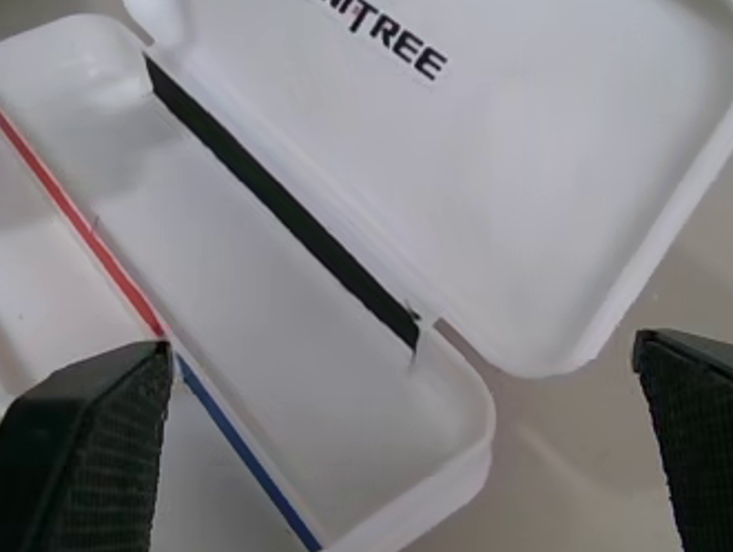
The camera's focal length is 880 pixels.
Where along the depth axis is the point at x=14, y=14, counting from the camera? Answer in a sentence.
It's roughly 30.5 centimeters from the lens.
How far away from the viewer does the point at x=111, y=482 sit? Tell me briefly.
About 7.8 centimeters from the camera.
Depth reading at the point at x=317, y=118? Tell me briefly.
Looks like 23.8 centimeters.
Along the viewing direction, how far away is the point at x=399, y=149? Tell me briefly.
Somewhere near 22.3 centimeters.
For the point at x=187, y=43 and the point at x=373, y=129, whose distance to the camera is larger? Answer in a sentence.
I think the point at x=187, y=43.
